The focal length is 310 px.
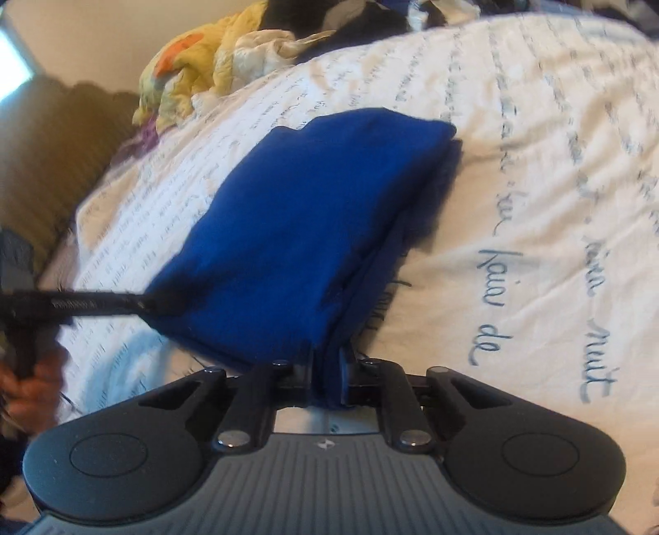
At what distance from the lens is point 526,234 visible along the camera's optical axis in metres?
0.17

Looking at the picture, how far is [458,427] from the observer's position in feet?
0.20

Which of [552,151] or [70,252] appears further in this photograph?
[70,252]

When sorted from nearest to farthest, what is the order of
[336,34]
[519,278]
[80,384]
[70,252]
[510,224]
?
1. [519,278]
2. [510,224]
3. [80,384]
4. [336,34]
5. [70,252]

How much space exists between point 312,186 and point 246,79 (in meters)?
0.76

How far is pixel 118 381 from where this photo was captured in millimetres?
258

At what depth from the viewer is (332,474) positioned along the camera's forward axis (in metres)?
0.05

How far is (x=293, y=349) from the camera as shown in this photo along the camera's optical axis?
0.15m

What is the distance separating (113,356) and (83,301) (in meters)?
0.17

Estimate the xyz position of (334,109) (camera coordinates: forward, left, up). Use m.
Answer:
(0.378, -0.012, 0.227)

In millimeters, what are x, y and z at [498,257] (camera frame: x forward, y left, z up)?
(166, -105, 11)

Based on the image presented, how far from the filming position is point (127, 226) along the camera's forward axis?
481mm

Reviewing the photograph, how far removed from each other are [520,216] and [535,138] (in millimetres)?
100

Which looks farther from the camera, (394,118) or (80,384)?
(80,384)

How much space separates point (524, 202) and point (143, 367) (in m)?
0.35

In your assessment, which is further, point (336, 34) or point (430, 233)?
point (336, 34)

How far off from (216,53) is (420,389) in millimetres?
1047

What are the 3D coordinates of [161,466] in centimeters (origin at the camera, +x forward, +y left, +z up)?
(4.3, 3.0, -3.5)

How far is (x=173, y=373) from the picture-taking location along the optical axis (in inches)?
9.07

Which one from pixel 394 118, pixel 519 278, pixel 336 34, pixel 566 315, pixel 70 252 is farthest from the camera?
pixel 70 252

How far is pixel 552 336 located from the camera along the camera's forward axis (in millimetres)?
128

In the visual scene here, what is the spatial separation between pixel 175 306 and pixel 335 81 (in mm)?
440

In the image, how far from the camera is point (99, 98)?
1.25 metres
